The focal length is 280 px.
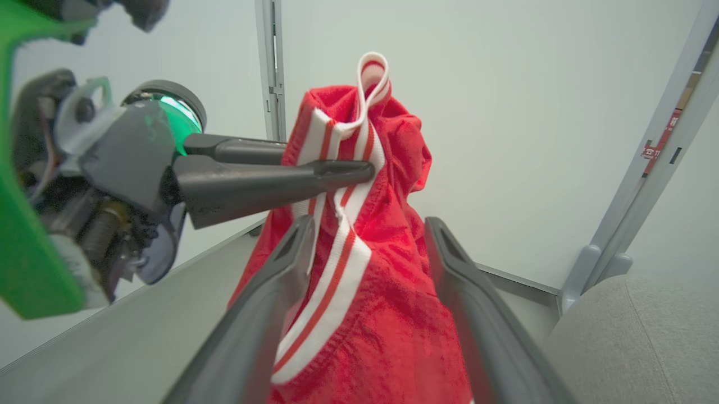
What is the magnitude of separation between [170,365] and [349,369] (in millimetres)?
655

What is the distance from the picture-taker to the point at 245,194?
11.2 centimetres

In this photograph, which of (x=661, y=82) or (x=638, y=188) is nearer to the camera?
(x=661, y=82)

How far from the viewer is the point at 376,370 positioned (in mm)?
111

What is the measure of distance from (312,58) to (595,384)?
0.926 m

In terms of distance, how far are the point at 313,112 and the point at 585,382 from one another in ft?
1.540

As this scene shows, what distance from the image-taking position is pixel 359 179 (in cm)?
12.8

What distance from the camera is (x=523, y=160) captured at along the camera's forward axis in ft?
2.165

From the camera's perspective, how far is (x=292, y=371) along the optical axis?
0.383ft

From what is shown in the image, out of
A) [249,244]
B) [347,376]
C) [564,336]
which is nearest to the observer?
[347,376]

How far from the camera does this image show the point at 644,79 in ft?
1.668

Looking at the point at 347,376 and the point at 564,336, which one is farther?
the point at 564,336

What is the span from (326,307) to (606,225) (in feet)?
2.581

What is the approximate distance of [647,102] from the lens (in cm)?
51.8

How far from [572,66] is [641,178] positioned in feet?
0.940

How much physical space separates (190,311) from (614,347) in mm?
833

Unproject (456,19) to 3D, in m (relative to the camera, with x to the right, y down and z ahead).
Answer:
(0.223, -0.415, 0.618)

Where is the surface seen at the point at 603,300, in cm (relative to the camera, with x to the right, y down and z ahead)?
(37.2, 15.1, 40.5)

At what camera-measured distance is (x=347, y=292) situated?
11.6 cm

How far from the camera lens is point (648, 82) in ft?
1.663

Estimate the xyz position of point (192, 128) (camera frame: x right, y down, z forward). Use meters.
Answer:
(-0.094, -0.041, 0.155)

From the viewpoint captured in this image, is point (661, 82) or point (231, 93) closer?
point (661, 82)

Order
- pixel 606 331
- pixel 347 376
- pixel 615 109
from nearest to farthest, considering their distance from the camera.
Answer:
pixel 347 376 → pixel 606 331 → pixel 615 109
